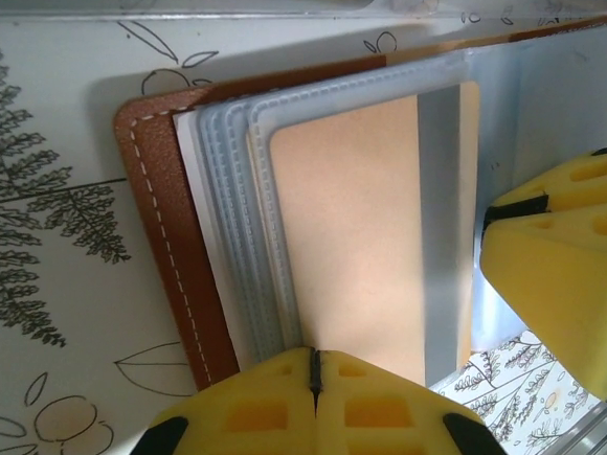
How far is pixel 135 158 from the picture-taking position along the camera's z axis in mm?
70

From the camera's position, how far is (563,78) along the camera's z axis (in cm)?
11.0

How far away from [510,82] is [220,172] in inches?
2.99

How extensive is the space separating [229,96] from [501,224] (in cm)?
7.2

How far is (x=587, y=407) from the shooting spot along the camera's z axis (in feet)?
0.770

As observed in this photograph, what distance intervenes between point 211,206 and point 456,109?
5.8 cm

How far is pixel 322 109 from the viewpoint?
75 mm

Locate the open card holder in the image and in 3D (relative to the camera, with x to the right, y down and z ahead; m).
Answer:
(162,232), at (-0.026, 0.001, 0.076)

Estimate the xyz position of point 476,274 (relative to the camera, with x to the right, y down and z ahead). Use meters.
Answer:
(0.050, 0.014, 0.116)

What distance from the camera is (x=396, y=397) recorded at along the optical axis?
0.069m

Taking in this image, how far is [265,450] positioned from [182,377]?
0.132 feet

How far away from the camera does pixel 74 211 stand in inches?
2.80

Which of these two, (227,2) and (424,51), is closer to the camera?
(227,2)

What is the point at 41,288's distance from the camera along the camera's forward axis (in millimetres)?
72

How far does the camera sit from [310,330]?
0.090 m

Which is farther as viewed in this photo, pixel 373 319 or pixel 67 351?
pixel 373 319

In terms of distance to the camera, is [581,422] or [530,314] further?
[581,422]

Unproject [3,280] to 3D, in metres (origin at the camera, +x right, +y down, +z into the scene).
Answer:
(-0.051, 0.009, 0.069)
